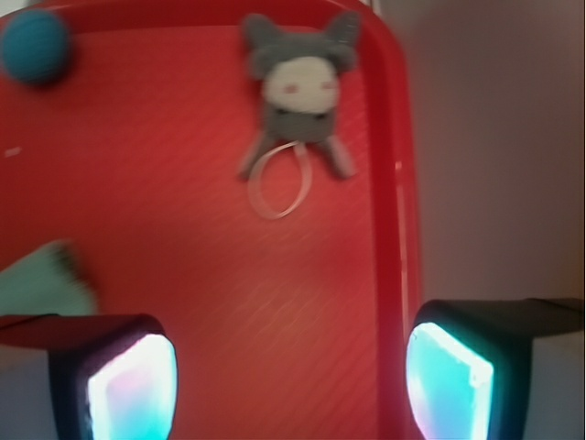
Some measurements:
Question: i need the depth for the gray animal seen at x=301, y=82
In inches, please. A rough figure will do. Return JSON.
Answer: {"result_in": 6}

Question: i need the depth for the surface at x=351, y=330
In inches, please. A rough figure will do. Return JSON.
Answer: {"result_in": 7}

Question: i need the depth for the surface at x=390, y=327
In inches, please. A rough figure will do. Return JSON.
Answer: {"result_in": 7}

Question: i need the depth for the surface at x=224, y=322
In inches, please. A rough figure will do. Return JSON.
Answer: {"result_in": 6}

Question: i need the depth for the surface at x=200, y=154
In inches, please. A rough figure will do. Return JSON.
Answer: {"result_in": 7}

